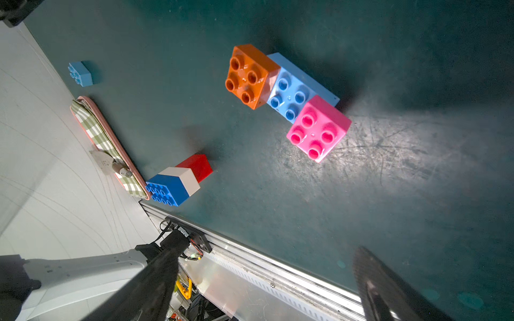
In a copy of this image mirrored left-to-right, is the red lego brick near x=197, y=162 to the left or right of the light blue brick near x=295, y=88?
Right
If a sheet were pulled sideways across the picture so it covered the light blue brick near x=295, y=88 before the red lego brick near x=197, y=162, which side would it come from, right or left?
Right
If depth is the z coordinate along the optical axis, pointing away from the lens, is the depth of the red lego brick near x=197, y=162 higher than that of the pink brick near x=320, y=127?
Yes
